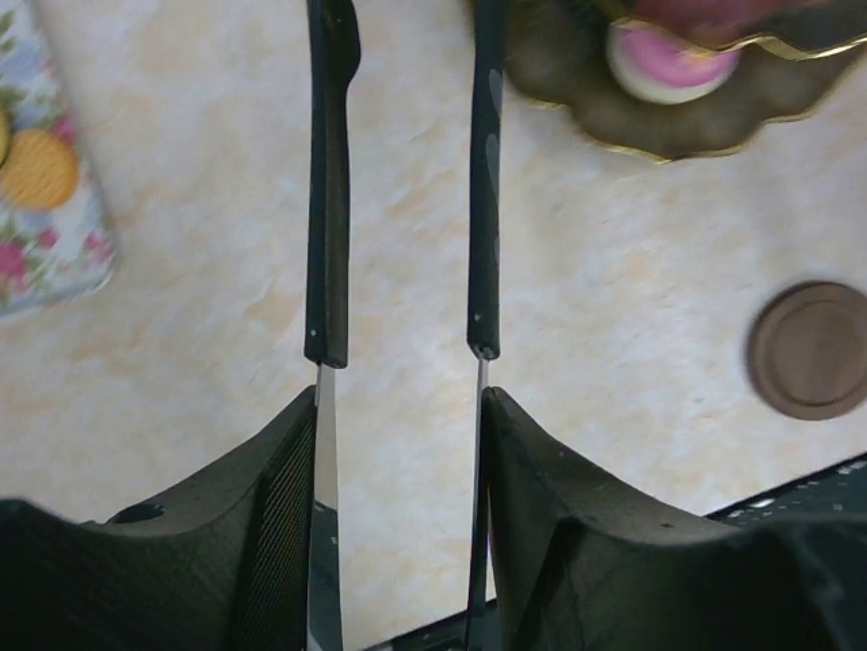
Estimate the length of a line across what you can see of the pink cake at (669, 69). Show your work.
Actual size ≈ 6.6 cm
Edges: (608, 54), (722, 83)
Size in the image = √((722 - 608)² + (83 - 54)²) = 118 px
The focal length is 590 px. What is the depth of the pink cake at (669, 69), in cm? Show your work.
Depth = focal length × actual size / size in the image = 590 × 6.6 / 118 = 33.0 cm
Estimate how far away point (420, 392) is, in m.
0.385
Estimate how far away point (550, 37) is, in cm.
32.5
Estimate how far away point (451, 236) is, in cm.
37.2
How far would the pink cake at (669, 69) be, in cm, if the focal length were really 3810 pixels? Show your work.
Depth = focal length × actual size / size in the image = 3810 × 6.6 / 118 = 213.1 cm
